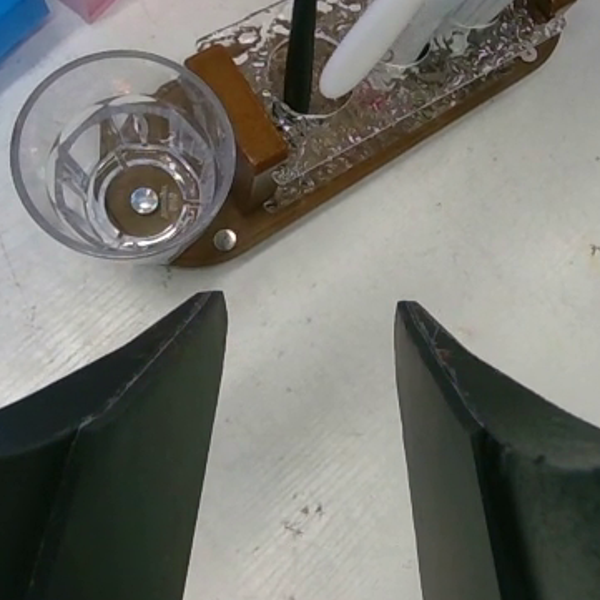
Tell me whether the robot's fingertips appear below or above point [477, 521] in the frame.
Above.
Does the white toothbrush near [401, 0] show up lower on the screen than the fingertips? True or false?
False.
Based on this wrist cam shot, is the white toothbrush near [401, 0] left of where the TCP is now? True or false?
False.
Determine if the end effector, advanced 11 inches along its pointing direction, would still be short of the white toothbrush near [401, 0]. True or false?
False.
